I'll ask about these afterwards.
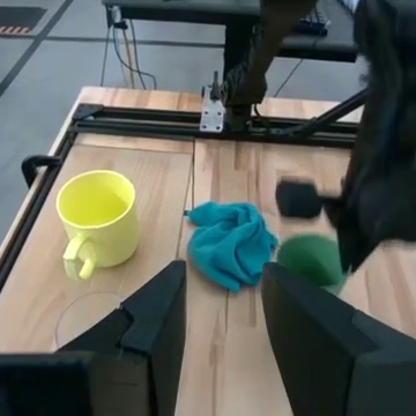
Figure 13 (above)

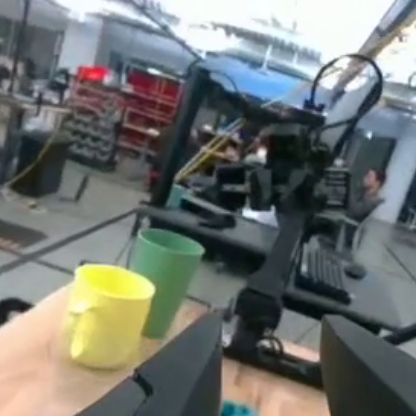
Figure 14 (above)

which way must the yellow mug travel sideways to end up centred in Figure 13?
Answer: right
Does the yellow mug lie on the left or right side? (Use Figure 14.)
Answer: left
